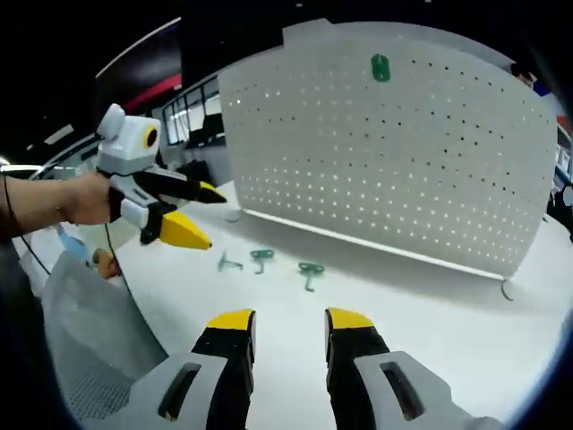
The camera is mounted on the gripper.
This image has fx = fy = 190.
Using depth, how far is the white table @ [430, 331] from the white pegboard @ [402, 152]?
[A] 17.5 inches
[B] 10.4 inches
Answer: [B] 10.4 inches
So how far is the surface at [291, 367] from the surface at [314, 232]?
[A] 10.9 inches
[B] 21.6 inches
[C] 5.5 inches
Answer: [A] 10.9 inches
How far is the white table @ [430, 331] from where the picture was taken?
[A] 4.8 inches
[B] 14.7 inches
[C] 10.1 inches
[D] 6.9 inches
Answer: [D] 6.9 inches
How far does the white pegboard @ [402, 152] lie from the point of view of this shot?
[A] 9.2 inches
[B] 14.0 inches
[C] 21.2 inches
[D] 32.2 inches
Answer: [A] 9.2 inches
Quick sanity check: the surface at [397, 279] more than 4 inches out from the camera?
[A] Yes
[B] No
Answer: [A] Yes
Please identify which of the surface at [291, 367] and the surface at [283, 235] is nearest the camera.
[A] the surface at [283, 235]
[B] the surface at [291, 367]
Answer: [B] the surface at [291, 367]
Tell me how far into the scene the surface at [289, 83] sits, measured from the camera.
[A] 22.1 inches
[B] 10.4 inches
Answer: [B] 10.4 inches
